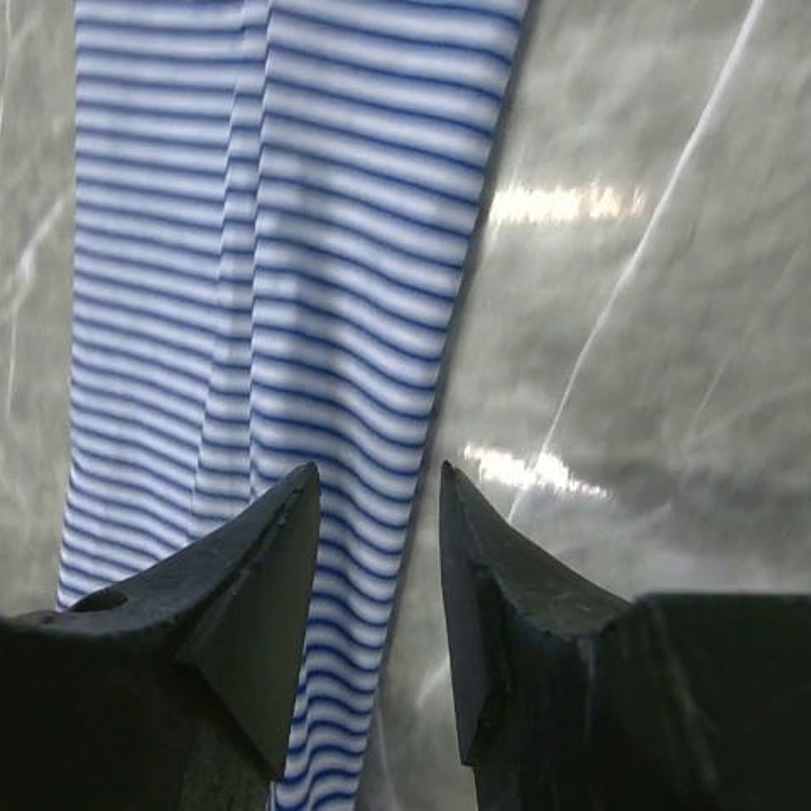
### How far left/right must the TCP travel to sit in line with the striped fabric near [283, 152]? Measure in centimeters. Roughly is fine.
Left by 4 centimeters.

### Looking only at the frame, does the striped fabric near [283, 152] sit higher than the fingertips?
Yes.

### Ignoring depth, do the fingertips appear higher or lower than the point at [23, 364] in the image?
Lower.

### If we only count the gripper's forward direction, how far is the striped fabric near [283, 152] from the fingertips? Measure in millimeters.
130 millimeters.

